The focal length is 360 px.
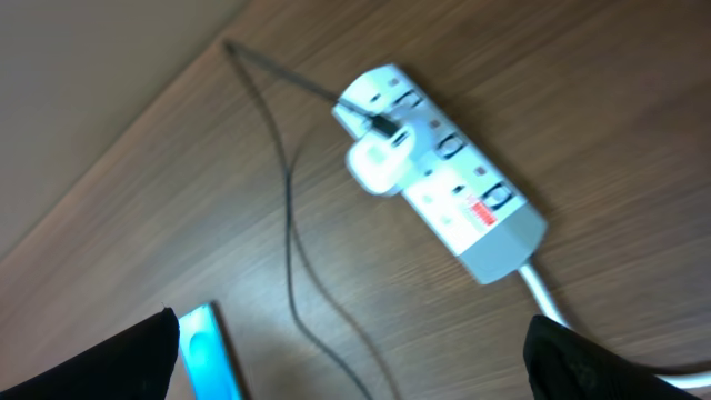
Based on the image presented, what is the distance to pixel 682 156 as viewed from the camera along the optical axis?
244mm

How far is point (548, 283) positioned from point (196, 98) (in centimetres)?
43.3

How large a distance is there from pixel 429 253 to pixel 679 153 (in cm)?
18.9

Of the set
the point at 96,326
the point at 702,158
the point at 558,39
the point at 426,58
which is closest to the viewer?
the point at 702,158

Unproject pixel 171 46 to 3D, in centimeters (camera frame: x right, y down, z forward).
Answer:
(-21.8, -18.5, 43.2)

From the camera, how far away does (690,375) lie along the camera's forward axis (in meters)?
0.23

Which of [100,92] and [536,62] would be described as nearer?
[536,62]

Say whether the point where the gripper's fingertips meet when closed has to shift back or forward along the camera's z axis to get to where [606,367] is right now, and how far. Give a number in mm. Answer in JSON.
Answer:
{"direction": "back", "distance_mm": 28}

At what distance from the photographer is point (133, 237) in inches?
19.26

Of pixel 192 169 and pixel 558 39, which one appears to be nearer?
pixel 558 39

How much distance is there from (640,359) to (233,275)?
372mm

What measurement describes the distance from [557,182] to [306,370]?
0.945 ft

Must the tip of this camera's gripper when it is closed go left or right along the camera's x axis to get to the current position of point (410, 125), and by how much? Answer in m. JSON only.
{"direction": "right", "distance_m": 0.043}

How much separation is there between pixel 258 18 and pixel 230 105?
0.343ft

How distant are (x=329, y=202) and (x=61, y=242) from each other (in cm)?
48.7

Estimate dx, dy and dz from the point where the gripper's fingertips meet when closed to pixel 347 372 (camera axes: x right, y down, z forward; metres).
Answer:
(-0.004, 0.131, 0.247)

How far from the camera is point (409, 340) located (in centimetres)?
31.8

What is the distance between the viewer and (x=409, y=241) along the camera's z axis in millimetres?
323

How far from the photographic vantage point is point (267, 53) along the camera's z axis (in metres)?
0.41

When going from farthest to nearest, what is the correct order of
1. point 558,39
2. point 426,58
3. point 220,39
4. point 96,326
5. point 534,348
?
point 96,326, point 220,39, point 426,58, point 558,39, point 534,348

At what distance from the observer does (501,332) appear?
0.29 meters

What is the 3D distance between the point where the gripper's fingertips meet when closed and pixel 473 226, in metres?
0.20

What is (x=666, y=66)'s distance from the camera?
0.25 meters

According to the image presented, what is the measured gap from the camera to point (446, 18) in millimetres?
320

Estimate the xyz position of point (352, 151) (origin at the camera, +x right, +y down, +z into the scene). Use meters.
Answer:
(0.001, -0.038, 0.294)

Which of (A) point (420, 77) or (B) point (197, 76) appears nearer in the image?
(A) point (420, 77)

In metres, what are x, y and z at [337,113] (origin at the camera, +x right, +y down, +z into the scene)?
(-0.014, -0.079, 0.334)
